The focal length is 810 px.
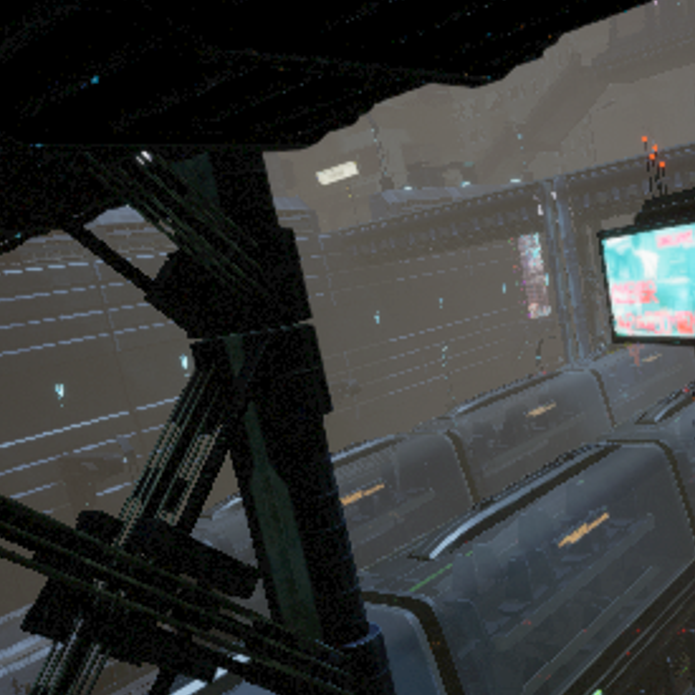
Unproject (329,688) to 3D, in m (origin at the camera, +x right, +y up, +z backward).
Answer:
(-0.11, -2.51, -5.77)

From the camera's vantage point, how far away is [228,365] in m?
6.10

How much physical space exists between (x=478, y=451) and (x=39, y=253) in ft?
64.0

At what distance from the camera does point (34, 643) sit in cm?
2712

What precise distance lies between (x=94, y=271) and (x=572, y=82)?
39.7 metres

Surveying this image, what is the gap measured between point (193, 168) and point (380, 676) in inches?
153

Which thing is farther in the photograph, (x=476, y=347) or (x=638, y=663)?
(x=476, y=347)

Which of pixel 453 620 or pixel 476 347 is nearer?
pixel 453 620

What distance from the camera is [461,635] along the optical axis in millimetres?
12444

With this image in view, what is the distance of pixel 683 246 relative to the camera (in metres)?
9.07

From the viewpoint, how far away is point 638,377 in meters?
30.4

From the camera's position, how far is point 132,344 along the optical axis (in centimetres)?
3516

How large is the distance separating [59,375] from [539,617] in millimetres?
25022

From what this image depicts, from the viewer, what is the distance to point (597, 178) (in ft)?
107

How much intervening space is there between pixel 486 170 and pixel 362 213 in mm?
15113

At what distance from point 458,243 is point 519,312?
16.4 m

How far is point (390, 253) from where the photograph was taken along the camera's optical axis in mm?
41997

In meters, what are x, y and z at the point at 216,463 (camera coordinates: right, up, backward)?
(-0.79, -0.76, -5.29)

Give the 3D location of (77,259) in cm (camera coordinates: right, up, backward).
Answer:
(-1042, 328, -3529)

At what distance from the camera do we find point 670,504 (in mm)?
16542
